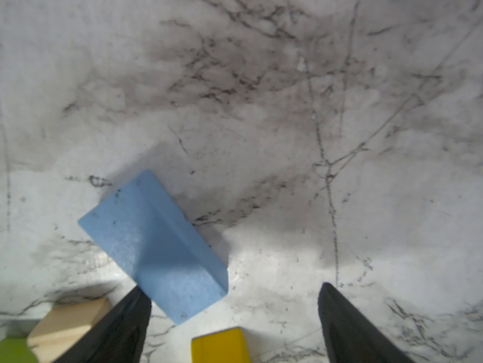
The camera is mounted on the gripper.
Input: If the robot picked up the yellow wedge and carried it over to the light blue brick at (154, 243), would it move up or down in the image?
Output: up
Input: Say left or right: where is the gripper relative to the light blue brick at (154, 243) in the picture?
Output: right
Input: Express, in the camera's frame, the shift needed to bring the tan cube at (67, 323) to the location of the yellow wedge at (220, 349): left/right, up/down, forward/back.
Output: right by 6.8 cm, then down by 2.4 cm, then forward by 1.7 cm
